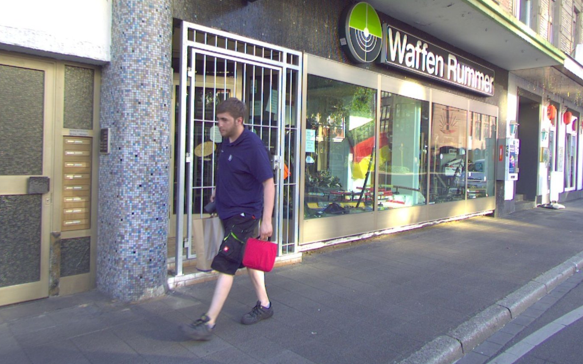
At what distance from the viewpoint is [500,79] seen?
34.2 ft

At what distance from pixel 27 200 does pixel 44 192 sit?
0.15 meters

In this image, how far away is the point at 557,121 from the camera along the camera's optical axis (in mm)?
14653

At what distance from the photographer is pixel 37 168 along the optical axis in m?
3.81

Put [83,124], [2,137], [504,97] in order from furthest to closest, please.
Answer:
1. [504,97]
2. [83,124]
3. [2,137]

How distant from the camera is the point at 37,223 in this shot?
385 cm

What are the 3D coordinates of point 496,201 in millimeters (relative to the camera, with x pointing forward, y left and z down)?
(10480, -5008, 461)

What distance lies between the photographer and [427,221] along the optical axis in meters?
8.16

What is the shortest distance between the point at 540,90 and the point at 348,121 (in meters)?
8.53

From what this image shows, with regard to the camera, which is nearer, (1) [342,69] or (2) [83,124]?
(2) [83,124]

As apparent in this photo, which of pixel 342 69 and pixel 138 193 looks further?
pixel 342 69

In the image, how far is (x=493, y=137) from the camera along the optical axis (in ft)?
34.7

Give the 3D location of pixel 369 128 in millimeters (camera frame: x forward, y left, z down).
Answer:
(8085, -1492, -996)

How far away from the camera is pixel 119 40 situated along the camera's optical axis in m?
3.87

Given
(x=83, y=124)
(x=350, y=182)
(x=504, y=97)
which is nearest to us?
(x=83, y=124)

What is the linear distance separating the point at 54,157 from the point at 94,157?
38 cm

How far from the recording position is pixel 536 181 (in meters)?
13.3

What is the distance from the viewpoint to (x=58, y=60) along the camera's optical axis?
3.91 meters

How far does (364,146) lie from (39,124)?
5.62 meters

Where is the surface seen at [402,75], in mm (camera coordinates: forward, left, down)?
(7162, -1893, -1768)

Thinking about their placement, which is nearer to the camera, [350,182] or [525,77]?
[350,182]

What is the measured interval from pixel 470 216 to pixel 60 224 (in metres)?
8.85

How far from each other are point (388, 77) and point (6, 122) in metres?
5.38
